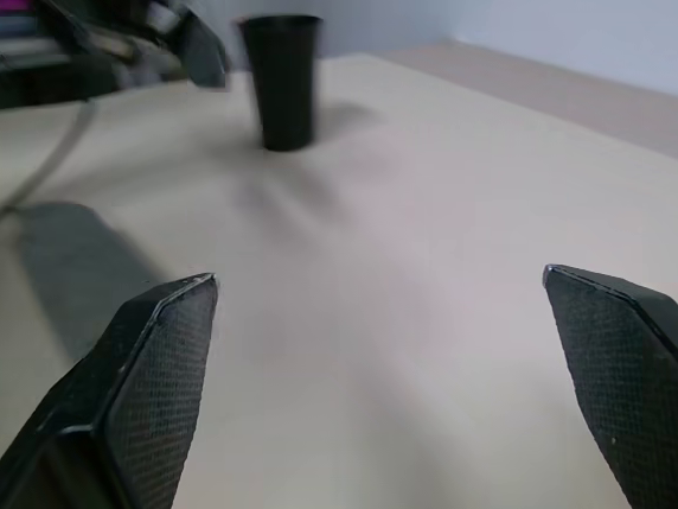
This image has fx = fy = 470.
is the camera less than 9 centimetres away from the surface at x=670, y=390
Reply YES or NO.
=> YES
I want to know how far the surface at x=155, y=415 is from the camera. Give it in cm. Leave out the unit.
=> 6.8
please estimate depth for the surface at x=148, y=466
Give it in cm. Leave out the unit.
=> 6.5
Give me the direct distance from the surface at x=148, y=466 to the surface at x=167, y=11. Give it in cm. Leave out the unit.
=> 31.0
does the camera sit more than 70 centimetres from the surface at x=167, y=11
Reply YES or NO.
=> NO
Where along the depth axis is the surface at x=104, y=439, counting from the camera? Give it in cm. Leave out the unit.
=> 5.5
